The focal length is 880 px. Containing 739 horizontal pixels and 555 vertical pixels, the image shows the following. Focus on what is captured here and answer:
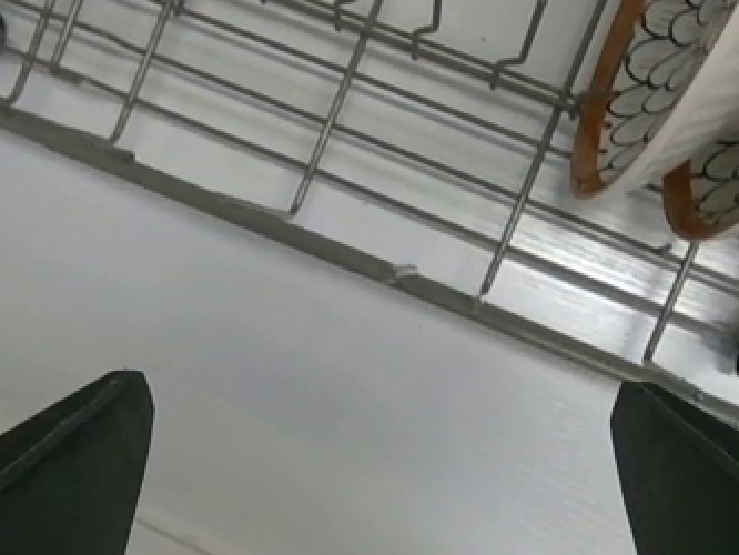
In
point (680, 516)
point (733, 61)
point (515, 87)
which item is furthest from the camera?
point (515, 87)

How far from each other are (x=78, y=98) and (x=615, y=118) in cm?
30.6

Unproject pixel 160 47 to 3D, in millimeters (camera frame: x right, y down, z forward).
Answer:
(-117, -130, 494)

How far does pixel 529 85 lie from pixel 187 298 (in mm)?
225

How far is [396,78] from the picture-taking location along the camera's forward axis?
47.6cm

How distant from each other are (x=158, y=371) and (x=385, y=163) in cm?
17.6

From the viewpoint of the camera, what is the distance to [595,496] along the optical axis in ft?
1.53

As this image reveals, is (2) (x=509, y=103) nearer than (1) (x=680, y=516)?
No

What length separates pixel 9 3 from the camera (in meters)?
0.51

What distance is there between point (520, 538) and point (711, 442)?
38.5 centimetres

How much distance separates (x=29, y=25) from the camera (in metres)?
0.51

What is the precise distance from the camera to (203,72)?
0.49m

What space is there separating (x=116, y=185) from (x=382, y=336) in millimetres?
179

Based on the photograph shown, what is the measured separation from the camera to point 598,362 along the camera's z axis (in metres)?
0.32

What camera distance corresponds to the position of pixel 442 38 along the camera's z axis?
47.7cm

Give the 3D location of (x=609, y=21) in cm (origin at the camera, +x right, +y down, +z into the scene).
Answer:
(12.9, -13.8, 46.4)

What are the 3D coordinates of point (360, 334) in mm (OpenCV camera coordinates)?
(-5, 31, 488)

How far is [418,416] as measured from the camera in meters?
0.48

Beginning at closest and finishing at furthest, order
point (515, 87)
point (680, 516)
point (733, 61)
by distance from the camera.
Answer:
point (680, 516)
point (733, 61)
point (515, 87)

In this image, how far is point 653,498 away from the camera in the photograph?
0.416 ft

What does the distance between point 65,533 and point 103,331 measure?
414 millimetres

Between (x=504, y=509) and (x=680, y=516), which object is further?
(x=504, y=509)
